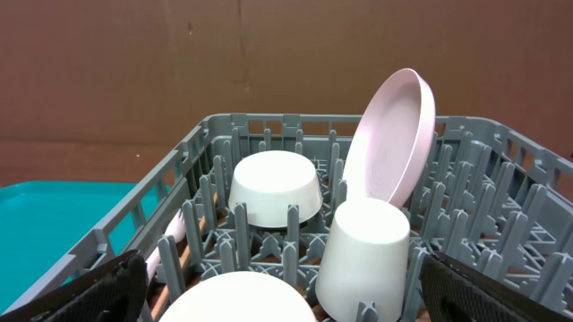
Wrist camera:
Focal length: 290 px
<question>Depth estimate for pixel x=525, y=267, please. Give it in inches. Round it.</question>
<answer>The estimated depth of pixel x=525, y=267 from the camera is 12 in.</answer>
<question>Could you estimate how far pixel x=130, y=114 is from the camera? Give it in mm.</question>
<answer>Relative to the camera, pixel x=130, y=114 sits at a depth of 640 mm.</answer>
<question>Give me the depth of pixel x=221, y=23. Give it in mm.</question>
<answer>In this image, the depth of pixel x=221, y=23 is roughly 538 mm.</answer>
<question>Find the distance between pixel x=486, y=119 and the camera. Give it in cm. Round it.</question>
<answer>Pixel x=486, y=119 appears at a camera distance of 47 cm.</answer>
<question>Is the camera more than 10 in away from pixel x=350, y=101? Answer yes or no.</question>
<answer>yes</answer>
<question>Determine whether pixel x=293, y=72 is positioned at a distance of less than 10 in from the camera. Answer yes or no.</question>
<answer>no</answer>
